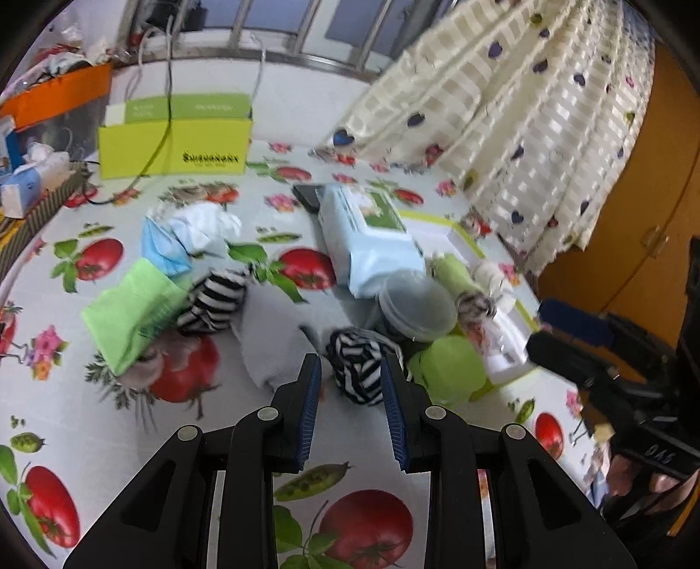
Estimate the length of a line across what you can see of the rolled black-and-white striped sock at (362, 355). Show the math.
Physical size ~ 5.5 cm
Edges: (343, 393), (375, 331)
Size in pixels = sqrt((375 - 343)**2 + (393 - 331)**2) = 70 px
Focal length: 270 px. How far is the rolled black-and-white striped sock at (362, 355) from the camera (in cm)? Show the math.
Depth = focal length * physical size / size in pixels = 270 * 5.5 / 70 = 21.2 cm
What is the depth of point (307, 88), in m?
0.445
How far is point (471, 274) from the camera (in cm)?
36.2
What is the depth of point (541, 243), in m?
0.807
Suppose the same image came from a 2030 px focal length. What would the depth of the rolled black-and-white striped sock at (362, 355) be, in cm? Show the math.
Depth = focal length * physical size / size in pixels = 2030 * 5.5 / 70 = 159.5 cm
